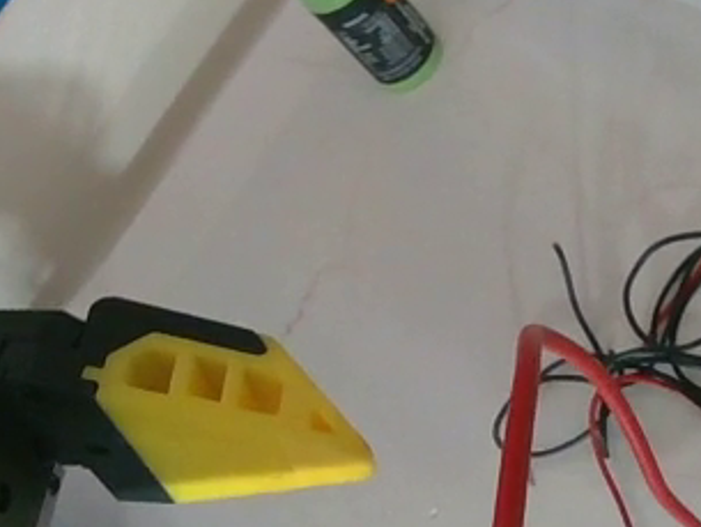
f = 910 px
Question: Is pixel (182,518) in excess of 100 centimetres from the lens? Format: JSON
Answer: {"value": false}

Question: Estimate how far from the lens pixel (313,479) is. Answer in cm. No need to be exact. Format: JSON
Answer: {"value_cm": 22}

Question: Which of pixel (175,424) or pixel (185,263) is the shorter distance from the camera? Format: JSON
Answer: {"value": "pixel (175,424)"}

Question: Can you tell how far pixel (49,171) is from the camera in cm? No need to be exact. Format: JSON
Answer: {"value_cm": 74}

Question: How far does pixel (182,518) sit from pixel (49,171) in cm? No need to be exact. Format: JSON
Answer: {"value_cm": 31}

Question: I'm wondering how far pixel (235,12) is from pixel (185,263). Answer in cm. No need to be exact. Format: JSON
Answer: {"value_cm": 24}

